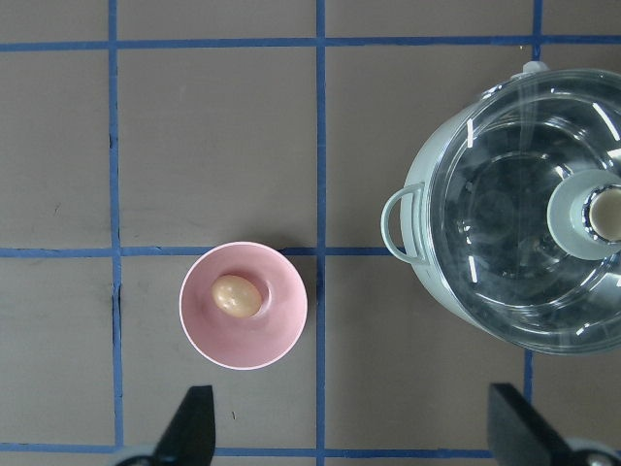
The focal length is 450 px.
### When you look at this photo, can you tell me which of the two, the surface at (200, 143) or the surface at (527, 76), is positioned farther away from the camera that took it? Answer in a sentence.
Of the surface at (200, 143) and the surface at (527, 76), the camera is farther from the surface at (200, 143).

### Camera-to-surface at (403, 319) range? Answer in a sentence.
The distance from the camera to the surface at (403, 319) is 522 mm.

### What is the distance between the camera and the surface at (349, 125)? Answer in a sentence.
Relative to the camera, the surface at (349, 125) sits at a depth of 516 mm.

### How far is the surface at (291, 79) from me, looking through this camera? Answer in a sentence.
In camera coordinates, the surface at (291, 79) has a depth of 516 mm.

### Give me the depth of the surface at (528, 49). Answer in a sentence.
From the lens, the surface at (528, 49) is about 507 mm away.

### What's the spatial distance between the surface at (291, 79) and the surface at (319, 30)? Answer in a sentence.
The direct distance between the surface at (291, 79) and the surface at (319, 30) works out to 63 mm.

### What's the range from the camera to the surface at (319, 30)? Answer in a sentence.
Judging by eye, the surface at (319, 30) is 513 mm from the camera.

